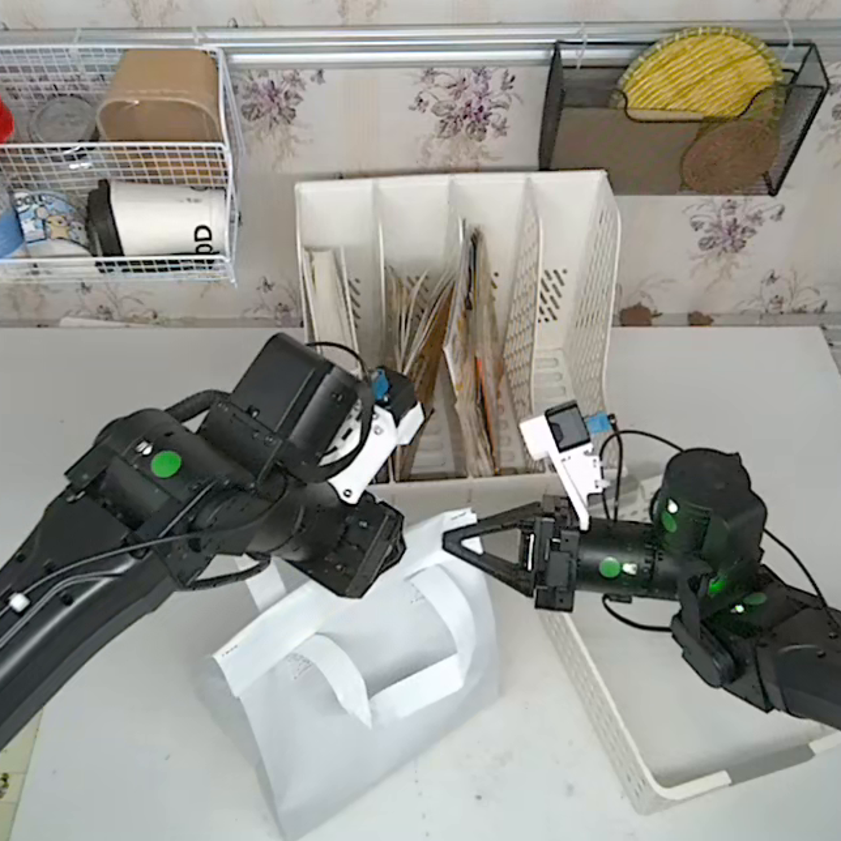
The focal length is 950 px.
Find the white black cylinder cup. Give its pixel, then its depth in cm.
(122, 220), 93.6 cm
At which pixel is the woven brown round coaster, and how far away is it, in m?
(724, 158), 0.990 m
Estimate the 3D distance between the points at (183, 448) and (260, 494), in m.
0.05
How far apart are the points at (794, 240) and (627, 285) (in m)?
0.21
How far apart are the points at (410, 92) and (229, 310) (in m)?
0.38
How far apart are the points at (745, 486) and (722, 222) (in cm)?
62.4
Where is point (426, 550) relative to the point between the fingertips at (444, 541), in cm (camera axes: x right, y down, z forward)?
-1.4, 0.6, -0.6
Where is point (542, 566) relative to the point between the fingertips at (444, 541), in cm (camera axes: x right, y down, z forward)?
7.0, 1.4, -3.4
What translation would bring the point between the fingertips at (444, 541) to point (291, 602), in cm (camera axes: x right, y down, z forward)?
-11.3, 3.7, -5.4
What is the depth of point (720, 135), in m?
0.97
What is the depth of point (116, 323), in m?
1.25
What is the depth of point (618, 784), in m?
0.87
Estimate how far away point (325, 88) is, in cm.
103.4
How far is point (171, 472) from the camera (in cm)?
47.2
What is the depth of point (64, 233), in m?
0.94
